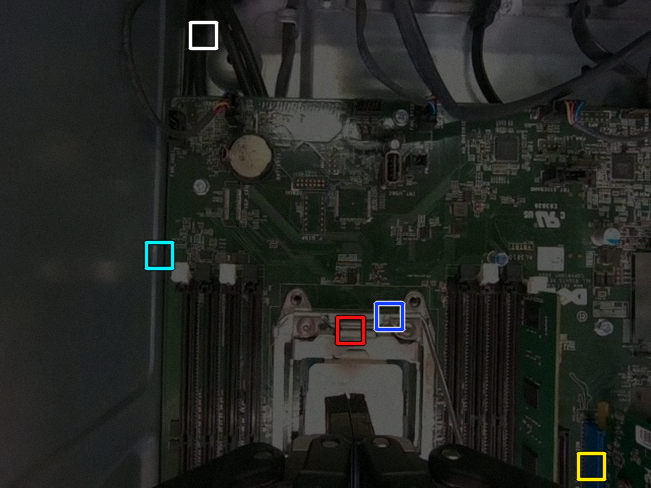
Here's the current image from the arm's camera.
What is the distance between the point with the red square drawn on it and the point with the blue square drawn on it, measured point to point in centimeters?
Straight-line distance, the point with the red square drawn on it to the point with the blue square drawn on it: 1.9 centimeters.

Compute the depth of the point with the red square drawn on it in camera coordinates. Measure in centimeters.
The estimated depth of the point with the red square drawn on it from the camera is 18.6 centimeters.

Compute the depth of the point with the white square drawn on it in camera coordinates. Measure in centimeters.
Relative to the camera, the point with the white square drawn on it sits at a depth of 20.8 centimeters.

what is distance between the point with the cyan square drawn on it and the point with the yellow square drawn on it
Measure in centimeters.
A string stretched from the point with the cyan square drawn on it to the point with the yellow square drawn on it would measure 22.4 centimeters.

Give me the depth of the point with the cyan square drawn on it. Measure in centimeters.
From the lens, the point with the cyan square drawn on it is about 18.6 centimeters away.

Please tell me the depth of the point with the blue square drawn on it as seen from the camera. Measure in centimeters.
Seen from the camera, the point with the blue square drawn on it lies at a depth of 18.7 centimeters.

